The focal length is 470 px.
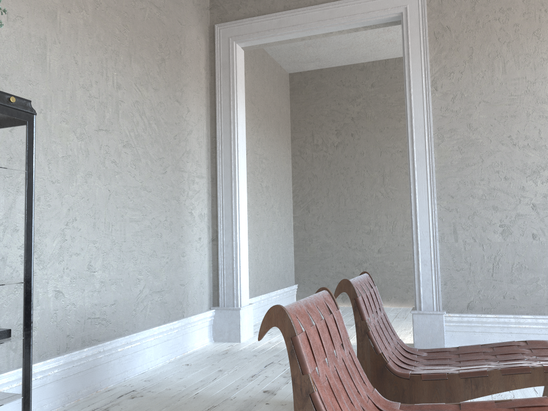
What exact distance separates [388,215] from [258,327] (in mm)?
2351

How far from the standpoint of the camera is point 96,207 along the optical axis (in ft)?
9.88

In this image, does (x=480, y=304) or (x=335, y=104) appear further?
(x=335, y=104)

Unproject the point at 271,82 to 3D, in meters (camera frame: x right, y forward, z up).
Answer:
(-0.30, 6.12, 1.59)

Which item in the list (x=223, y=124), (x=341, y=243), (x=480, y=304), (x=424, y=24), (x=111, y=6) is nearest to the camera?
(x=111, y=6)

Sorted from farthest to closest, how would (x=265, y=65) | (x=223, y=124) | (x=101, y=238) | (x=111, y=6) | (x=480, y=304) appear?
1. (x=265, y=65)
2. (x=223, y=124)
3. (x=480, y=304)
4. (x=111, y=6)
5. (x=101, y=238)

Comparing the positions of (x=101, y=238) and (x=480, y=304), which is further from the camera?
(x=480, y=304)

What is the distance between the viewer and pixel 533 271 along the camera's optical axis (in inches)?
140

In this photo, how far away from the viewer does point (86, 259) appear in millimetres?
2906

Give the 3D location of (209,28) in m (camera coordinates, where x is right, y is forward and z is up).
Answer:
(-0.82, 4.58, 1.71)

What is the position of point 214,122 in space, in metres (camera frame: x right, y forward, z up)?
(-0.76, 4.50, 0.79)

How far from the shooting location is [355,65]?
21.4 feet

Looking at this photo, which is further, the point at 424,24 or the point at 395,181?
the point at 395,181

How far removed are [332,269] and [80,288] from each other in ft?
13.2

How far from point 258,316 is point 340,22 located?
125 inches

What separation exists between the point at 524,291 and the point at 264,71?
3.92 m

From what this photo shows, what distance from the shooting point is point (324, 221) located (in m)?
6.52

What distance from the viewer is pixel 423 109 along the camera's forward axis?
386 cm

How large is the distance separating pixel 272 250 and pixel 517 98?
328 centimetres

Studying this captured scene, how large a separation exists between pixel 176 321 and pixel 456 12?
334 cm

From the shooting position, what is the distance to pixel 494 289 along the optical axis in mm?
3629

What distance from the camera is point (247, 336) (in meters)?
4.34

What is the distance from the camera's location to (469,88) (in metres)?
3.78
